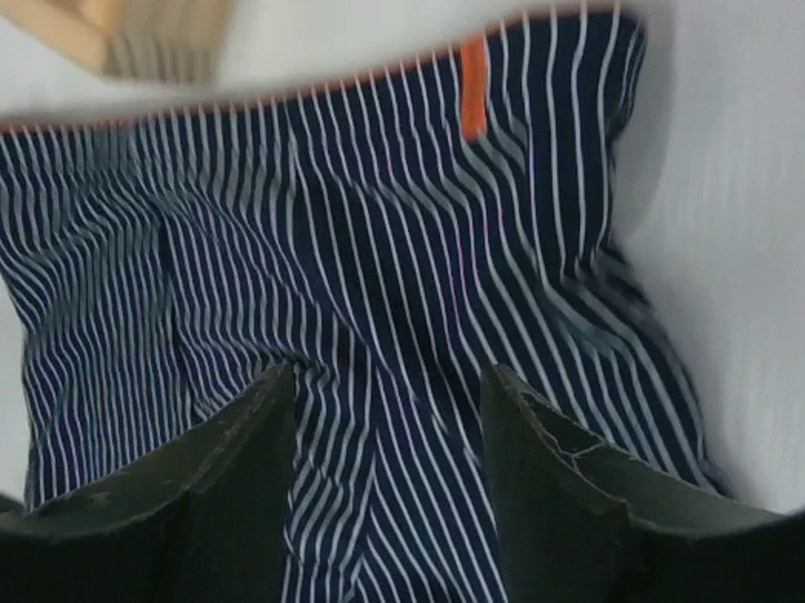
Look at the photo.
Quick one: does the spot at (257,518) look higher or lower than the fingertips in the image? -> Lower.
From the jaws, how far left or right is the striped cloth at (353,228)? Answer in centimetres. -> 1.2 cm left.
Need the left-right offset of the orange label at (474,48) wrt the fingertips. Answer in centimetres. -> 2.5 cm right.
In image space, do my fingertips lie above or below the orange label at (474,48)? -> Below.
